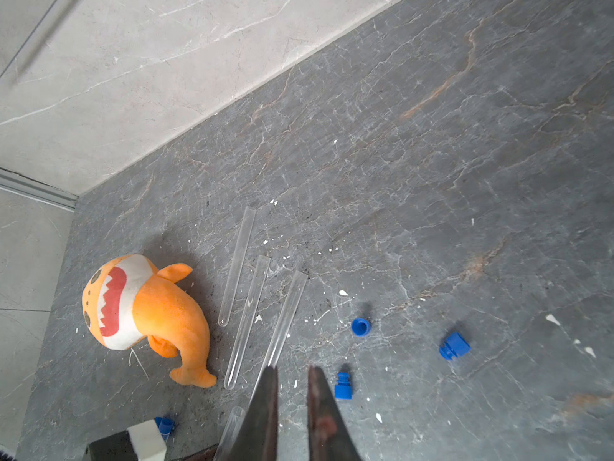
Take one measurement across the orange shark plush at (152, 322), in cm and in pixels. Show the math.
Physical span: about 15.4 cm
Endpoints: (91, 332), (203, 315)
Span in the image = sqrt((203 - 91)^2 + (332 - 315)^2) = 113 px
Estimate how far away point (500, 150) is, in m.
0.23
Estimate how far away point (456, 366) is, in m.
0.21
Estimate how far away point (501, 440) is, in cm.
18.6
